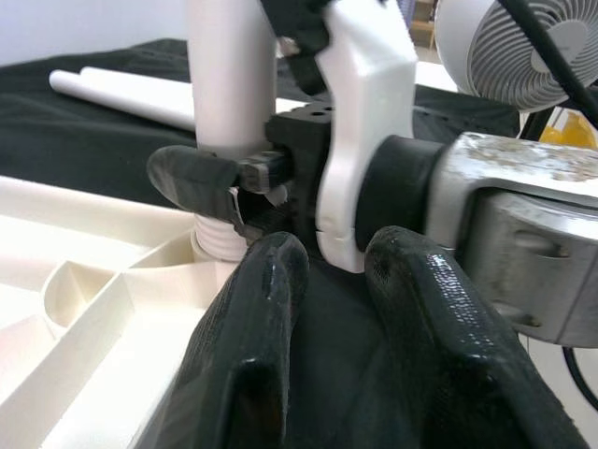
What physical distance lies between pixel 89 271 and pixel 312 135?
15.0 cm

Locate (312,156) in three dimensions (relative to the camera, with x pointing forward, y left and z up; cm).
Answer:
(12.9, -0.3, 2.3)

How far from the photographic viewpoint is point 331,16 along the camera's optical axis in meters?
0.11

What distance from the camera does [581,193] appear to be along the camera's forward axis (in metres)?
0.09

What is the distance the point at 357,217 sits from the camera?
0.12 metres

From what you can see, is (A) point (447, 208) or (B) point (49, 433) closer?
(A) point (447, 208)

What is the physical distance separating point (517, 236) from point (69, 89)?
1.583ft

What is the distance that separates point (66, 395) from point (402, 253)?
0.17m

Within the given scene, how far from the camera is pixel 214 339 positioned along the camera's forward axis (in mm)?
61

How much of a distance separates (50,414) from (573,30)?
0.50 metres

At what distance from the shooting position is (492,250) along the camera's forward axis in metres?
0.10

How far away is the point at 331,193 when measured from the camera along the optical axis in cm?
12.2

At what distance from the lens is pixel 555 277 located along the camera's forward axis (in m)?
0.09

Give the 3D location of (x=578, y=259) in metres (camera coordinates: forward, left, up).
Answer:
(0.087, -0.064, -0.008)

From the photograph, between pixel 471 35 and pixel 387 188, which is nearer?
pixel 387 188

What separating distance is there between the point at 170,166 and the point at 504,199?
12.2cm

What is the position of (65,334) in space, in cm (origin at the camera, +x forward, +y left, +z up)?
(16.7, 10.4, -4.8)

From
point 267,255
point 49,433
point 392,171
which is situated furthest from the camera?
point 49,433

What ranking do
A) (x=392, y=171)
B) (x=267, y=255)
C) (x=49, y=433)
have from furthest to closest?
1. (x=49, y=433)
2. (x=392, y=171)
3. (x=267, y=255)

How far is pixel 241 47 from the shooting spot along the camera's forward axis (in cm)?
14.0

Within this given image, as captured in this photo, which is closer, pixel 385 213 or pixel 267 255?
pixel 267 255

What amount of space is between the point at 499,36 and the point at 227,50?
36.0cm

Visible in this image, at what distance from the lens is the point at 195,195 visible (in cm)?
15.2
